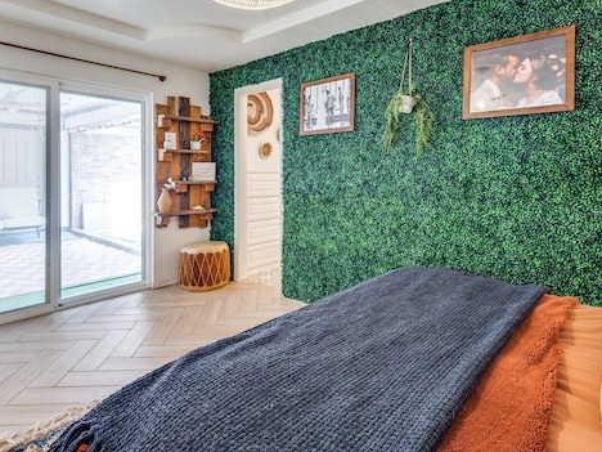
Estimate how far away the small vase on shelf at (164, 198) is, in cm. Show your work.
Edge pixels: (164, 187), (164, 213)
True size ~ 28.3 cm
Apparent size = 213 - 187 = 26 px
Focal length ~ 360 px
Distance = focal length * true size / apparent size = 360 * 28.3 / 26 = 391.8 cm
